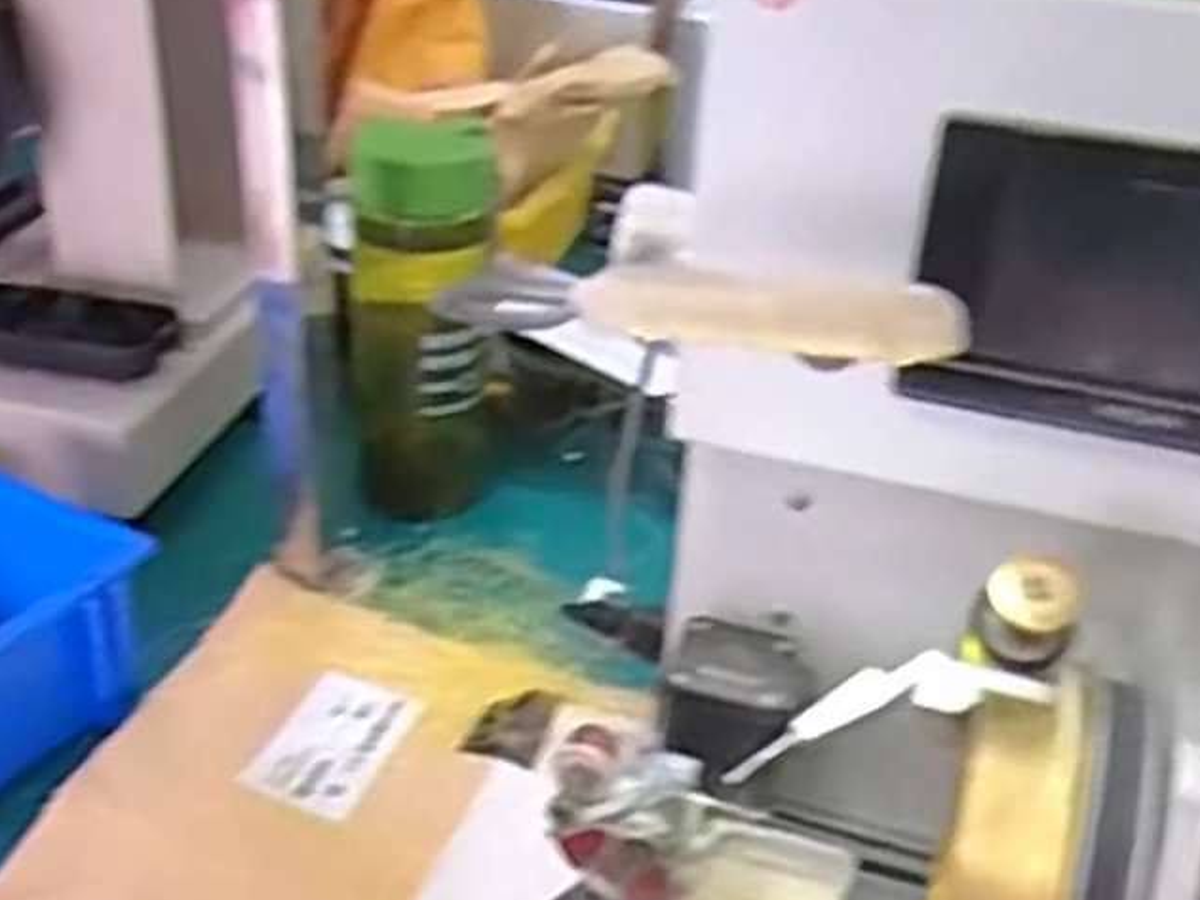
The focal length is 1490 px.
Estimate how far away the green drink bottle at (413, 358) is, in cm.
74.9
